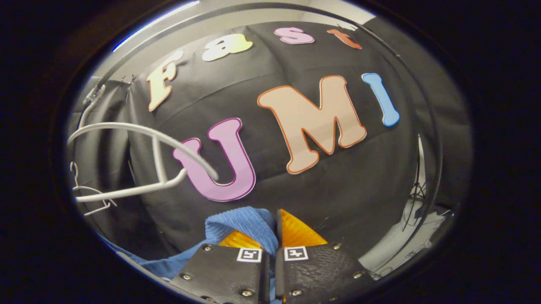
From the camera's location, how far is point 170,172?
1.442 feet

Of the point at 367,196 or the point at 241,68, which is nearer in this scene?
the point at 241,68

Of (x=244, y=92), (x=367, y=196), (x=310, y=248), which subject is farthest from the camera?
(x=367, y=196)

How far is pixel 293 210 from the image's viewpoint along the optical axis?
42.7 centimetres

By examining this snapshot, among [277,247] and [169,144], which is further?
[169,144]

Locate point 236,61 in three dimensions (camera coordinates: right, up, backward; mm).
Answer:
(-136, 416, -390)

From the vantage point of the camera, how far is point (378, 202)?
0.44m

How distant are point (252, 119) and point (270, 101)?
0.08 meters

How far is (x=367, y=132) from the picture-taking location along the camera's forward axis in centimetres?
41.9

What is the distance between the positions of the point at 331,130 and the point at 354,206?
1.151ft

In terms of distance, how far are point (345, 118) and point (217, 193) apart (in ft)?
1.76

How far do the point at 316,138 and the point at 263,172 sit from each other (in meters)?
0.21

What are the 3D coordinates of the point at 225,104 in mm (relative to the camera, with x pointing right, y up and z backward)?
(-150, 186, -389)

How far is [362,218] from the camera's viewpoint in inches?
17.22

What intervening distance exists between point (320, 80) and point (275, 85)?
6.77 inches

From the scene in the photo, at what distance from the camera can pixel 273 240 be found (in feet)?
0.25

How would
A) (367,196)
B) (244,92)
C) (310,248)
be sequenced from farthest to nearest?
(367,196) → (244,92) → (310,248)

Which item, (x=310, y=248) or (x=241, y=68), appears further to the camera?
(x=241, y=68)

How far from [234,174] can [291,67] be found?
0.47 meters

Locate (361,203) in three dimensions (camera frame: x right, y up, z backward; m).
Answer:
(0.368, -0.226, -0.433)

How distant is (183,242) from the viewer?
16.60 inches

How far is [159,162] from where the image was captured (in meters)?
0.41

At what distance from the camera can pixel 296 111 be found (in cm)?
39.2
